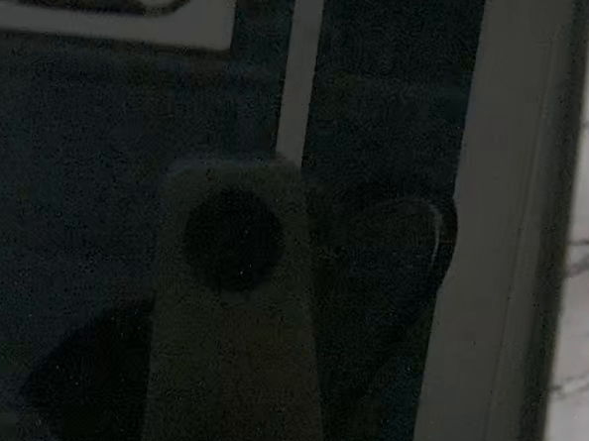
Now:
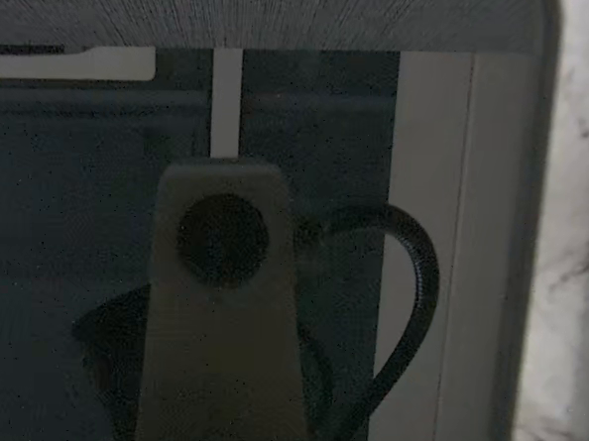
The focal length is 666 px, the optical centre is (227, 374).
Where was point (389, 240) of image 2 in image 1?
moved
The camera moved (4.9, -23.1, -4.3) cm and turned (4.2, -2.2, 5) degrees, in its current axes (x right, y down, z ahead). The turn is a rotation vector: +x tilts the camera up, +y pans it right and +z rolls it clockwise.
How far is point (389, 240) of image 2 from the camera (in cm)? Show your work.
Match in image 1: it moved, so can't triangulate
Estimated depth: about 9.2 cm
